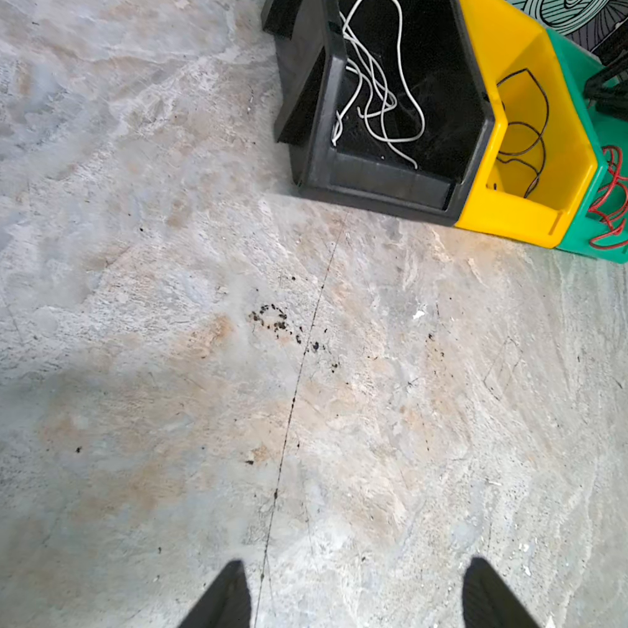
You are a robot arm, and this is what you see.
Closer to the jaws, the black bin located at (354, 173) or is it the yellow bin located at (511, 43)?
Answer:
the black bin
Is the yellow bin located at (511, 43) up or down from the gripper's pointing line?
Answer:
up
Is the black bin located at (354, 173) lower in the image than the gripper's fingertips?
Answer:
no
